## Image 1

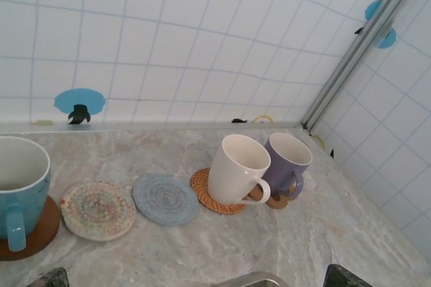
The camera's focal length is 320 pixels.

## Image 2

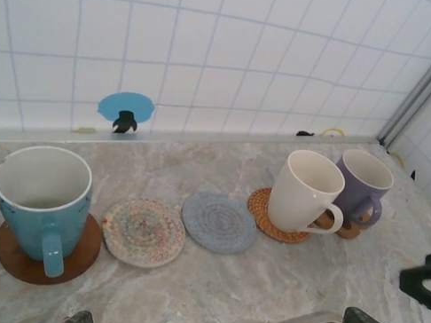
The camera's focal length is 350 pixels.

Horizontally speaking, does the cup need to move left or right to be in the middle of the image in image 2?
left
